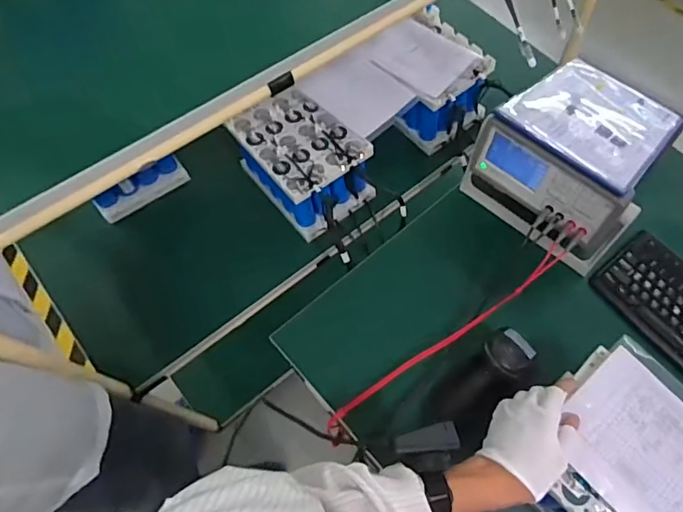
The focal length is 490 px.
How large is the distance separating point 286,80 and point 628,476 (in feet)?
1.95

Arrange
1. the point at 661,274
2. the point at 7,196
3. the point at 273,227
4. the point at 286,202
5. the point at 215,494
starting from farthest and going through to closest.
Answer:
the point at 273,227, the point at 286,202, the point at 661,274, the point at 7,196, the point at 215,494

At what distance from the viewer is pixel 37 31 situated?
2.221 feet

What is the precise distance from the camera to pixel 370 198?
1.03 metres

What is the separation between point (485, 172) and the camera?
0.75m

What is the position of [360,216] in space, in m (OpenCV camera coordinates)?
(0.044, -0.081, 1.017)

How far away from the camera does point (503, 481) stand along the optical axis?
0.49 m

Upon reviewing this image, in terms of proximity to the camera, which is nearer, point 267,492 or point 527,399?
point 267,492

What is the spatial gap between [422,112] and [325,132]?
23.3cm

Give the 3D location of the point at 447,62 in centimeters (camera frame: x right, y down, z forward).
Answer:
(21.6, -39.0, 96.6)

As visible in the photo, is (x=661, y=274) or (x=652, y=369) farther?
(x=661, y=274)

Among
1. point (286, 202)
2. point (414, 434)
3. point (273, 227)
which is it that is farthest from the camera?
point (273, 227)

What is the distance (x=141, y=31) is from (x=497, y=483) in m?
0.73

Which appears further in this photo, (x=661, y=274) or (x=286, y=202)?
(x=286, y=202)

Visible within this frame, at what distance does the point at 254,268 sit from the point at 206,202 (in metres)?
0.18

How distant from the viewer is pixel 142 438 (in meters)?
0.91

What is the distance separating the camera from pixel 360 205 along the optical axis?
102.1 cm

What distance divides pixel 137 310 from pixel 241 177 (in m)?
0.34

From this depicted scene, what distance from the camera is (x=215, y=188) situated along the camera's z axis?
3.681ft

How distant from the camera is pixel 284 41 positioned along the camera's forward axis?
29.38 inches

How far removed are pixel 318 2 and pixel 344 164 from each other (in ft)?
0.87

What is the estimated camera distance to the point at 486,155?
2.418ft

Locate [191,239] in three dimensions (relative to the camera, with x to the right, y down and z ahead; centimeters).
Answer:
(-31.3, -3.7, 112.4)
